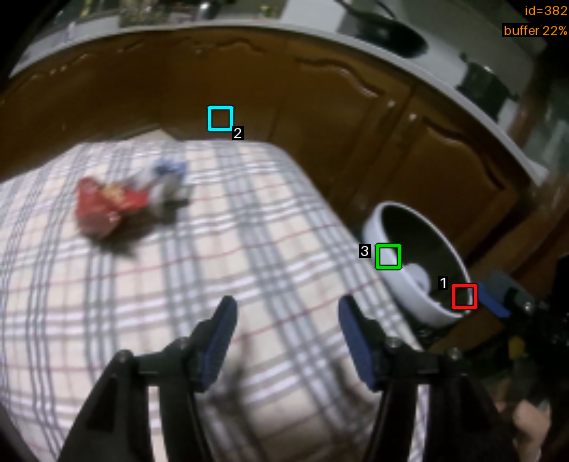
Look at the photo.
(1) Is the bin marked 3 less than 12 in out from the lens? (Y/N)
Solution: Y
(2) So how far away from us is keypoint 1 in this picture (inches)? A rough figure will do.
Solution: 10 in
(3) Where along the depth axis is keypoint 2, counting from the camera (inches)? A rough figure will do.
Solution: 34 in
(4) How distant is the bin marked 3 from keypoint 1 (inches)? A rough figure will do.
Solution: 7 in
